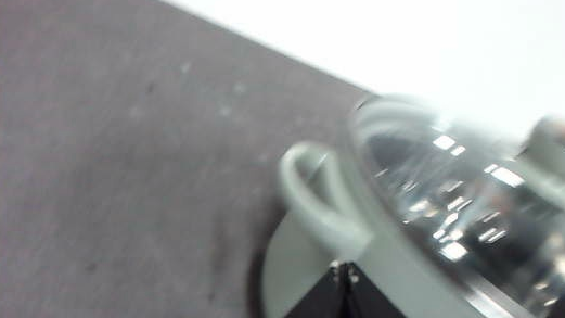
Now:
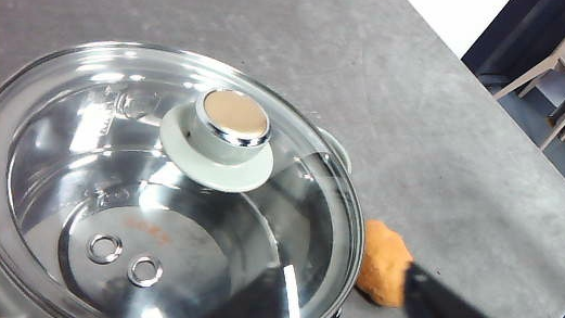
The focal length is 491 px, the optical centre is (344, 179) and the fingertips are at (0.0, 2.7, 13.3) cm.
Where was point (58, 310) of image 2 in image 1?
[414, 234]
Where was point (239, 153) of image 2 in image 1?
out of view
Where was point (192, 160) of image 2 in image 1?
[528, 168]
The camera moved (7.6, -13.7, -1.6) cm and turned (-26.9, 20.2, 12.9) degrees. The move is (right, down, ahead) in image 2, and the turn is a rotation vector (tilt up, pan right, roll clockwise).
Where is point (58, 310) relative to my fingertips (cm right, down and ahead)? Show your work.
Match in image 1: (414, 234)
Lens distortion: small
With the camera's turn undone = (414, 234) rotated by (26.9, -20.2, -12.9) degrees = (219, -4)
Disparity in y = -4 - 310 = -314 px
Pixels from centre = -4 - 179 = -183 px
Depth = (focal length · move down - pixels from centre · move ahead) / disparity = (491 · (-13.7) - (-183) · (-1.6)) / (-314) = (-6726.7 - 292.8) / (-314) = -7019.5 / (-314) = 22.4 cm
Right of the camera ≈ -12.9 cm
Down from the camera ≈ 5.9 cm
Offset = (right, down, depth) - fingertips = (-12.9, 5.9, 22.4) - (0.0, 2.7, 13.3) = (-12.9, 3.2, 9.1) cm
Between the fingers? no
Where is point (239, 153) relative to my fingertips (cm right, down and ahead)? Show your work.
Match in image 1: out of view, so can't triangulate
Depth by eye ≈ 28.2 cm
Right of the camera = (x - centre x) · depth / focal length = (239 - 344) · 28.2 / 491 = -6.0 cm
Down from the camera = (y - centre y) · depth / focal length = (153 - 179) · 28.2 / 491 = -1.5 cm
Offset = (right, down, depth) - fingertips = (-6.0, -1.5, 28.2) - (0.0, 2.7, 13.3) = (-6.0, -4.2, 14.9) cm
Between the fingers? no
